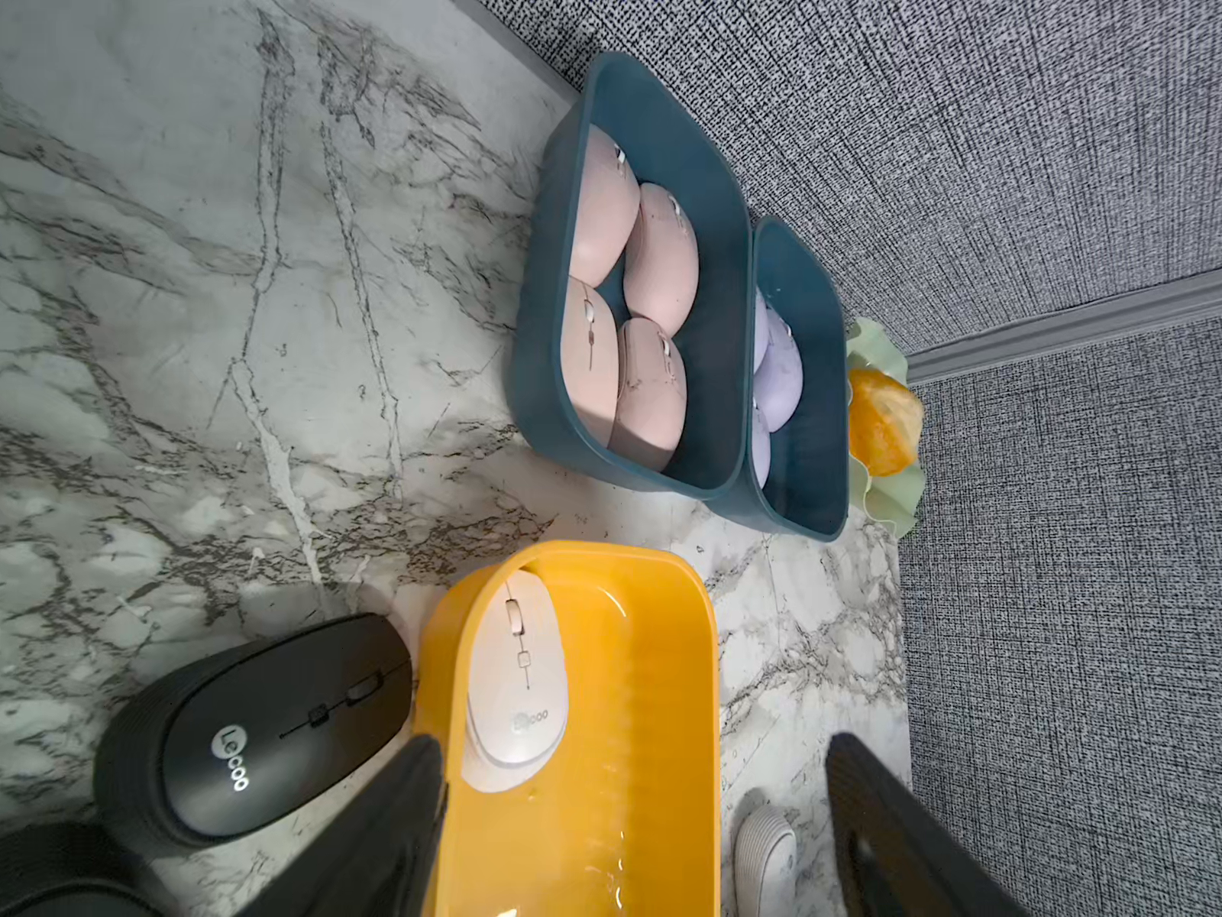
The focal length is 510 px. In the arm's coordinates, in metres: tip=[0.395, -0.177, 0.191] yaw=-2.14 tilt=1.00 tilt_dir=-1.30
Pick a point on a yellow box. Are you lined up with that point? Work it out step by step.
Yellow box: at (601, 838)
Spot straight below the gripper: (343, 667)
Offset right in the image ≈ 0.157 m
Offset up in the image ≈ -0.108 m
Image right, in the arm's axes = (cos(yaw), sin(yaw)) = (cos(-2.14), sin(-2.14)) = (-0.539, -0.842)
Image up, in the arm's axes = (-sin(yaw), cos(yaw)) = (0.842, -0.539)
Move = offset right * image right + offset up * image up = 0.157 * (-0.539, -0.842) + (-0.108) * (0.842, -0.539) = (-0.176, -0.074) m
New position = tip + move = (0.395, -0.177) + (-0.176, -0.074) = (0.219, -0.251) m
Distance to move = sqrt((-0.176)^2 + (-0.074)^2) = 0.191 m
Lined up (within 0.02 m)? 0.191 >= 0.02, so no
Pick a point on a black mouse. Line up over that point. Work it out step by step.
Black mouse: at (260, 724)
Spot straight below the gripper: (343, 667)
Offset right in the image ≈ -0.027 m
Offset up in the image ≈ -0.014 m
Image right, in the arm's axes = (cos(yaw), sin(yaw)) = (cos(-2.14), sin(-2.14)) = (-0.539, -0.842)
Image up, in the arm's axes = (-sin(yaw), cos(yaw)) = (0.842, -0.539)
Move = offset right * image right + offset up * image up = -0.027 * (-0.539, -0.842) + (-0.014) * (0.842, -0.539) = (0.003, 0.030) m
New position = tip + move = (0.395, -0.177) + (0.003, 0.030) = (0.398, -0.147) m
Distance to move = sqrt(0.003^2 + 0.030^2) = 0.030 m
Lined up already (within 0.02 m)? 0.030 >= 0.02, so no
